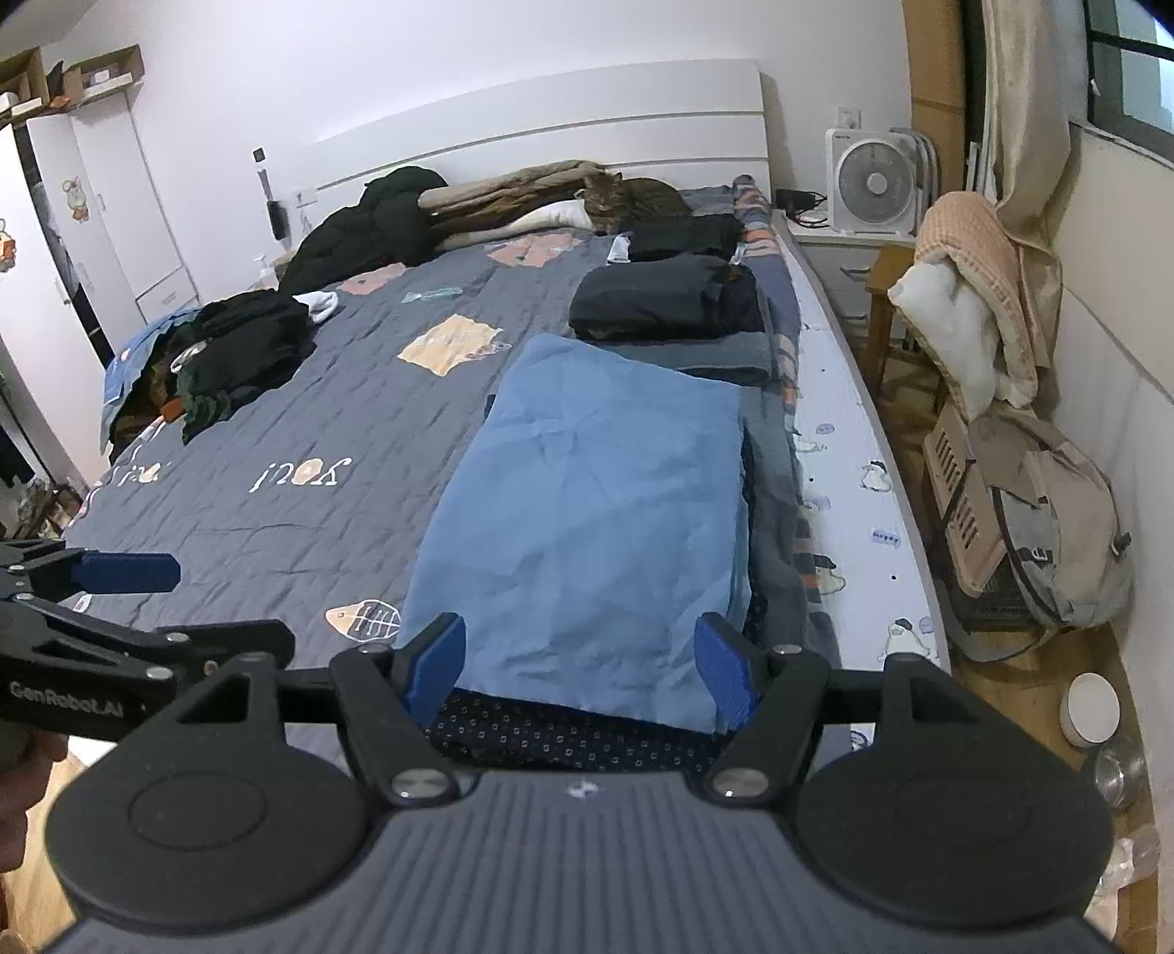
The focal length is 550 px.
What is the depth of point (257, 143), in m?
1.625
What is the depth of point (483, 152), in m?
1.537
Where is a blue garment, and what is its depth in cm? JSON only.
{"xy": [588, 525], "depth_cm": 40.1}
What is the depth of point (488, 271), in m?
1.222
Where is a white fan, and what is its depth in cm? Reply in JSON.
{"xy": [878, 180], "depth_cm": 126.5}
